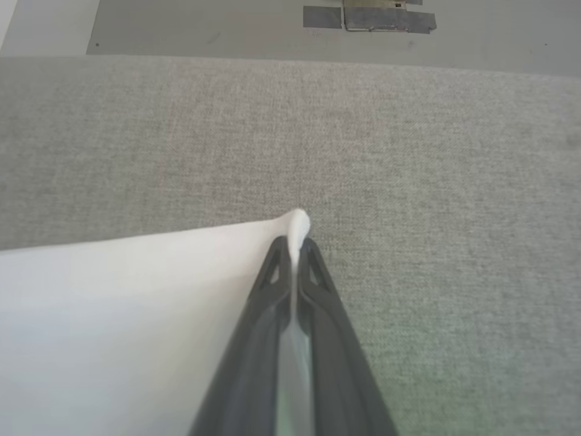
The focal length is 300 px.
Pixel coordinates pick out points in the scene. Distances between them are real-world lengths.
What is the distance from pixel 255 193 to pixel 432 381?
80 millimetres

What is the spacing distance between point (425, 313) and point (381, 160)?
0.06 metres

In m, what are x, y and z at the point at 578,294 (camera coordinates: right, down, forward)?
(0.093, 0.025, 0.096)

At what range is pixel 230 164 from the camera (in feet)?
0.37

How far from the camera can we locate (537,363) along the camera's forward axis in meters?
0.09

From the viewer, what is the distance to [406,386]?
87mm

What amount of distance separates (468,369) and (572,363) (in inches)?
1.31

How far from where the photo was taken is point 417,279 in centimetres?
9.6

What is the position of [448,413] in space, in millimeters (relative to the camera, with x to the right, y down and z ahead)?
(46, 56, 86)

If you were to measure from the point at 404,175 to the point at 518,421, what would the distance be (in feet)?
0.27

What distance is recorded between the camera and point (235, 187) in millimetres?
108

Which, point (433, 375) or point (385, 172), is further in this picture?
point (385, 172)

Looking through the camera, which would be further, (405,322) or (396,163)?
(396,163)

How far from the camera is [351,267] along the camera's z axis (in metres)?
0.10

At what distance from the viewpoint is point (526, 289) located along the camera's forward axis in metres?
0.10

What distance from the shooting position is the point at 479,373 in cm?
8.7

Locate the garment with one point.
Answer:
(76, 315)
